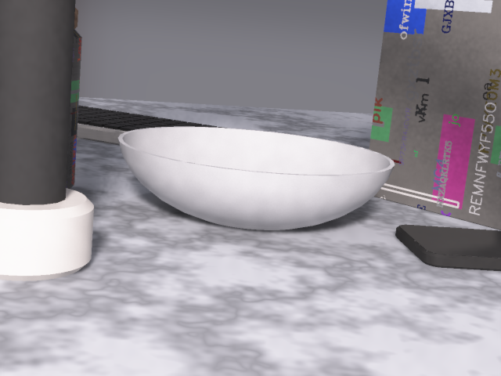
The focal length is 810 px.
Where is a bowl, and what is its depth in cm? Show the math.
Location: (254, 189)
Opposite edges: (129, 169), (378, 190)
Apparent span = sqrt((378 - 129)**2 + (190 - 169)**2) = 250 px
True span ~ 16.0 cm
Distance from the camera = focal length * true span / apparent span = 810 * 16.0 / 250 = 51.8 cm
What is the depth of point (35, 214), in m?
0.38
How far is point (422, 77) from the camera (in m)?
0.63
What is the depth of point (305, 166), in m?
0.63
